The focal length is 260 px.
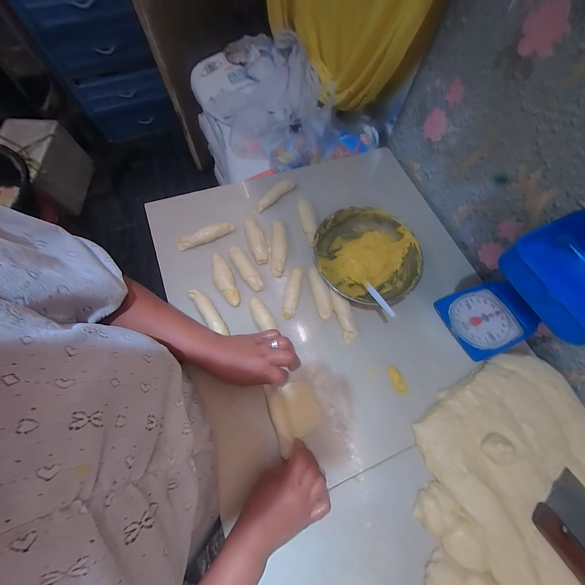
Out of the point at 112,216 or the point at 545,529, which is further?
the point at 112,216

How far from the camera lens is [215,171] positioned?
4.250 feet

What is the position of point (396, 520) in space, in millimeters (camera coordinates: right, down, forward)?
(147, 323, 362)

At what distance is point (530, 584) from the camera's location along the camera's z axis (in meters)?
0.333

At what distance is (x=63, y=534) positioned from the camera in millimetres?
157

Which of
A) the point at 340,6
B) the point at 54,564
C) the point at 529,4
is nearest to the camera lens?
the point at 54,564

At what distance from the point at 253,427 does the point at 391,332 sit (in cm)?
29.3

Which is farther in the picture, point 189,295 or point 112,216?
point 112,216

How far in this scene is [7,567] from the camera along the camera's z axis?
0.445 ft

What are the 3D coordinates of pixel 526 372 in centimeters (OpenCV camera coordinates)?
(39.7, 13.5, 43.5)

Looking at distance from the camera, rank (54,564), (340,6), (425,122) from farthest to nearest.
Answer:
(340,6) > (425,122) > (54,564)

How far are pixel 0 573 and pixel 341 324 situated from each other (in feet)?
1.368

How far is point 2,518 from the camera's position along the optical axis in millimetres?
143

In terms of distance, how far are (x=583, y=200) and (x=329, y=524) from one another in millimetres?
567

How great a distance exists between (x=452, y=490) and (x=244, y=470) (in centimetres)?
30.3

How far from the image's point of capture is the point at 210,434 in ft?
1.152

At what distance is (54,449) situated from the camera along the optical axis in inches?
6.81

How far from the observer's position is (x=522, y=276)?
34.1cm

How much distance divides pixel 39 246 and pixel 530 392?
720 millimetres

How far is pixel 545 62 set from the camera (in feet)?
1.098

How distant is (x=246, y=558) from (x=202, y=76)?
1205mm

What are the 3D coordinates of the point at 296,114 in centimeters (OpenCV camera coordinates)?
(1.2, -49.3, 70.9)

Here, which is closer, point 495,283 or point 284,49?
point 495,283
